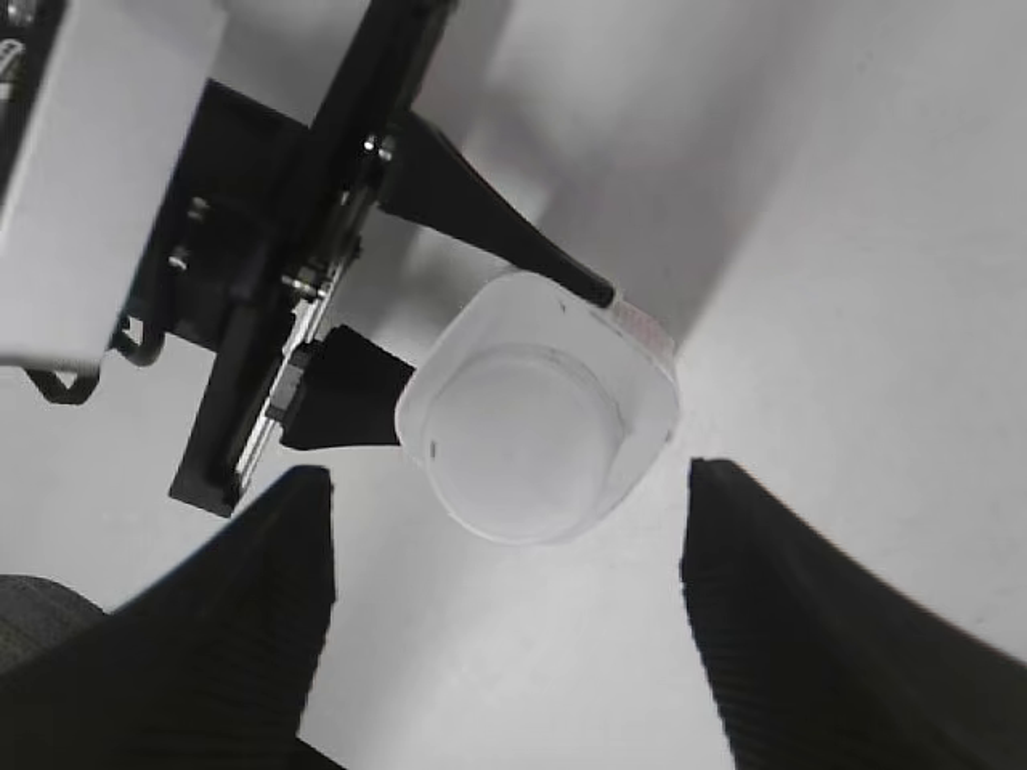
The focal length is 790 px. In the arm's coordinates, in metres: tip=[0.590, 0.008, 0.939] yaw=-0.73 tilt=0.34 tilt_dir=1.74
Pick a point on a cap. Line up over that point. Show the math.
Cap: pixel (517, 448)
Spot straight below the gripper: (551, 453)
Error right in the image ~ -0.007 m
Error up in the image ~ 0.000 m
Image right, in the arm's axes = (cos(yaw), sin(yaw)) = (cos(-0.73), sin(-0.73)) = (0.745, -0.667)
Image up, in the arm's axes = (-sin(yaw), cos(yaw)) = (0.667, 0.745)
Move = error right * image right + error up * image up = -0.007 * (0.745, -0.667) + 0.000 * (0.667, 0.745) = (-0.005, 0.005) m
Goal = tip + move = (0.590, 0.008) + (-0.005, 0.005) = (0.585, 0.013) m
Length of the move = sqrt((-0.005)**2 + 0.005**2) = 0.007 m
Lined up before the move (within 0.02 m)? 0.007 < 0.02, so yes
